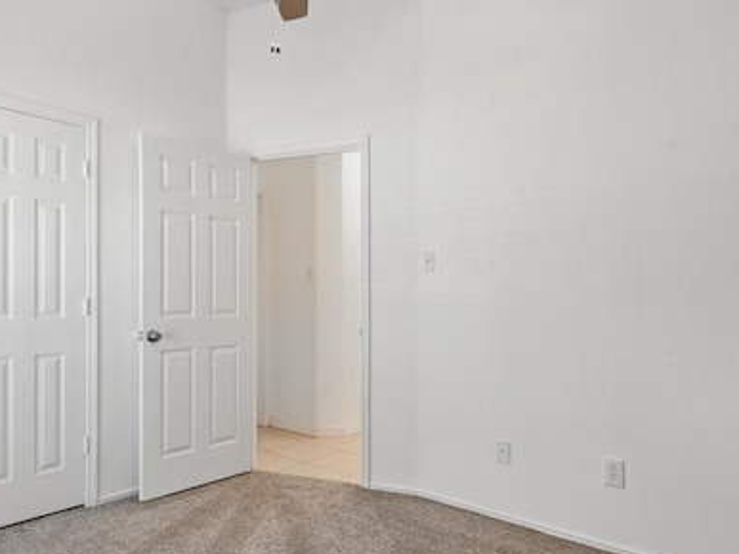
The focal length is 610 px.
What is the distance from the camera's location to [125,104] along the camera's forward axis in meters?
3.31

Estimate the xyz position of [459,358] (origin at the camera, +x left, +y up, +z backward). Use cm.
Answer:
(-46, -43, -326)

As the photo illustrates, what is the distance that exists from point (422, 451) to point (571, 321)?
1.10m

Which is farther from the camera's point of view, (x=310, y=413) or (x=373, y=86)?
(x=310, y=413)

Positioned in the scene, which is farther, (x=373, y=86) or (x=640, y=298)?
(x=373, y=86)

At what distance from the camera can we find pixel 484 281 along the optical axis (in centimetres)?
318

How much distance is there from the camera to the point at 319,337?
4.87 metres

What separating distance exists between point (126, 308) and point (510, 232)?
2081 millimetres

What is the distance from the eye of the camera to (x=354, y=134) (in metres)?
3.58

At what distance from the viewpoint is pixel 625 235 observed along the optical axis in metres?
2.76

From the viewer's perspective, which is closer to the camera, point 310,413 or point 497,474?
point 497,474

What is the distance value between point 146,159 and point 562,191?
2116mm

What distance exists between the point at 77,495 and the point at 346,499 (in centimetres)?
142

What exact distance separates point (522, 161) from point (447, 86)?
0.62 meters

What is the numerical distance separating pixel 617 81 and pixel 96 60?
8.41 ft

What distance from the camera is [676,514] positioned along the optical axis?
2.58m

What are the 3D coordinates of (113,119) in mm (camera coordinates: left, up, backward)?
(1401, 859, -3248)

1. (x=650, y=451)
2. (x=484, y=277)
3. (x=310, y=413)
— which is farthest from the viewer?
(x=310, y=413)

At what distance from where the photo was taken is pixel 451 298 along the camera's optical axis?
329cm

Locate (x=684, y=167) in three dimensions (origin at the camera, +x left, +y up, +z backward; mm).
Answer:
(-1251, 436, -2603)

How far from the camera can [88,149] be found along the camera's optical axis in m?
3.11

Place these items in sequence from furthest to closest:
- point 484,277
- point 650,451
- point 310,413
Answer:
point 310,413 → point 484,277 → point 650,451

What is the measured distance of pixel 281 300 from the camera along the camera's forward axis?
5.10m
